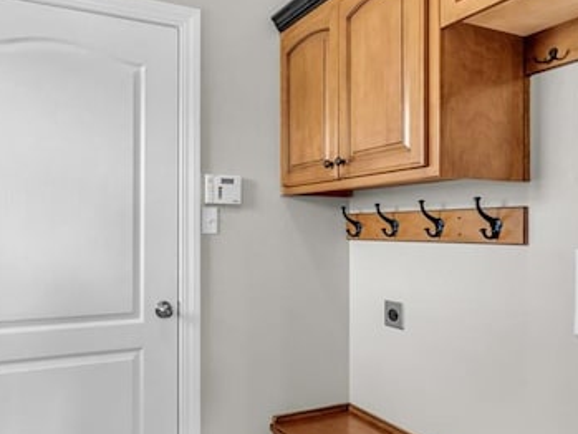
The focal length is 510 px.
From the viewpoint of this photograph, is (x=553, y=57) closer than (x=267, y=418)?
Yes

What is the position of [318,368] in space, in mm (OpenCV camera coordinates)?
(129, 705, 2379)

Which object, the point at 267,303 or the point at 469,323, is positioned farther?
the point at 267,303

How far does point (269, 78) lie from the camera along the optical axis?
231cm

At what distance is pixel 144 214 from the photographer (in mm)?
1976

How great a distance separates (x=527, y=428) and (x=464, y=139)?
91 cm

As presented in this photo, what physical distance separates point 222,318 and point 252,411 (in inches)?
17.5

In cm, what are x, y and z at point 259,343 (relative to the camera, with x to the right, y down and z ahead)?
(-14, 56, 224)

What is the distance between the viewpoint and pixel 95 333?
1873 millimetres

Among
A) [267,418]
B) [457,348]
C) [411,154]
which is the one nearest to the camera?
[411,154]

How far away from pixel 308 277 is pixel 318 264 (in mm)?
80

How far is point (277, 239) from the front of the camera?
2.30 meters

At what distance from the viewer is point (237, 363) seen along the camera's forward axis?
2187mm

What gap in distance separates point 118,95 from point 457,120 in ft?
4.04

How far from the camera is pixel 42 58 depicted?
1.79 metres

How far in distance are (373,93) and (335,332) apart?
117 cm

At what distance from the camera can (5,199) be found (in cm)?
172

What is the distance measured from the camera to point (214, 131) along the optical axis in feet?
7.07

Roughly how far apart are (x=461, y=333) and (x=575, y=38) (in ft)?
3.27

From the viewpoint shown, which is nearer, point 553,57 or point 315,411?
point 553,57

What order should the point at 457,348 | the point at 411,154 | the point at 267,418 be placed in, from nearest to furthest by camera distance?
the point at 411,154 < the point at 457,348 < the point at 267,418

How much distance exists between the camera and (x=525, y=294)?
5.53 ft

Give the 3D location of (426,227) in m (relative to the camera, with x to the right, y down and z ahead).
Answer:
(0.52, 0.04, 2.03)
